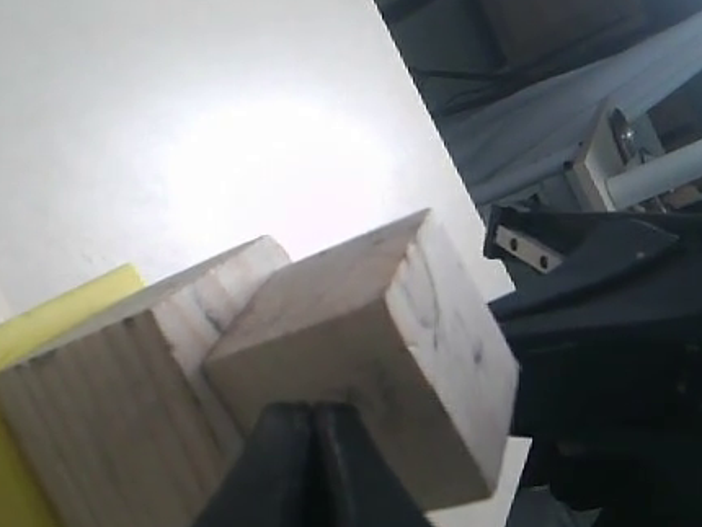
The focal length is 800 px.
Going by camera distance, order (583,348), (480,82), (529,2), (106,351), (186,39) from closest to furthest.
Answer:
1. (106,351)
2. (583,348)
3. (186,39)
4. (480,82)
5. (529,2)

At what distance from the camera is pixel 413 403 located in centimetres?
12.7

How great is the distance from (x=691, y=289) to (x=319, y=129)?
47.1 centimetres

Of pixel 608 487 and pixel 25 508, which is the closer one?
pixel 25 508

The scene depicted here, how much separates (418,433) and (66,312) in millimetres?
97

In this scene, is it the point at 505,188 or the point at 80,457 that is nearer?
the point at 80,457

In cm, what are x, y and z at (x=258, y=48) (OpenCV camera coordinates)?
(-7.0, -16.4, 60.7)

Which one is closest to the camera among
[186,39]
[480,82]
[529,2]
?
[186,39]

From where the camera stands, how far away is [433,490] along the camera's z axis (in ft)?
0.44

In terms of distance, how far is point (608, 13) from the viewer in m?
3.60

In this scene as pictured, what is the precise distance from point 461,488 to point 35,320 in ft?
0.34

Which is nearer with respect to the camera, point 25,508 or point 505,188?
point 25,508

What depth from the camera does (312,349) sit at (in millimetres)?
130

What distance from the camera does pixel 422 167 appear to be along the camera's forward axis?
2.645 feet

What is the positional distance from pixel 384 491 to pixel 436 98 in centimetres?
266.7

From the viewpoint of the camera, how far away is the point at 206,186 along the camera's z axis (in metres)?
0.49

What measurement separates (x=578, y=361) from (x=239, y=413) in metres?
0.10

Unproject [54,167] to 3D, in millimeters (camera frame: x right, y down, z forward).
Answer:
(-146, -47, 388)

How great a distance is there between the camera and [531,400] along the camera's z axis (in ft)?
0.68

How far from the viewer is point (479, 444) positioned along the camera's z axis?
0.13 metres

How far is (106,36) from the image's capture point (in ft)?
1.50

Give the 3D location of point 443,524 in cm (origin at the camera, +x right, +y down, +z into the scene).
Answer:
(6.6, 18.8, 59.1)

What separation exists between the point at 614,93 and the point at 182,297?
2.19 meters
